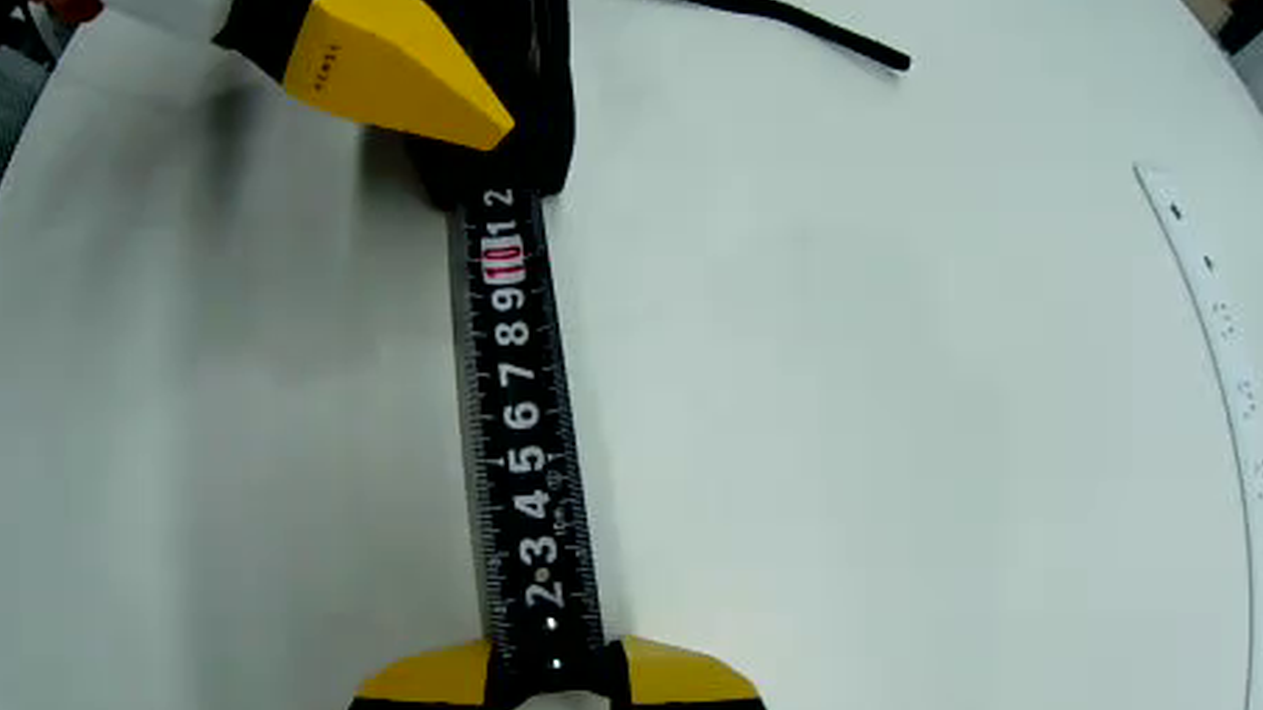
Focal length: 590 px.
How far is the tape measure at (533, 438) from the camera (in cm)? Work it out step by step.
Real size ≈ 2.3 cm
Endpoints: (466, 448), (571, 433)
Size in the image = √((571 − 466)² + (448 − 433)²) = 106 px
Distance = focal length × real size ÷ size in the image = 590 × 2.3 ÷ 106 = 12.8 cm
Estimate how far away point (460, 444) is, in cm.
14.0
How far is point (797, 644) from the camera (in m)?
0.123
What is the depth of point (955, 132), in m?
0.176
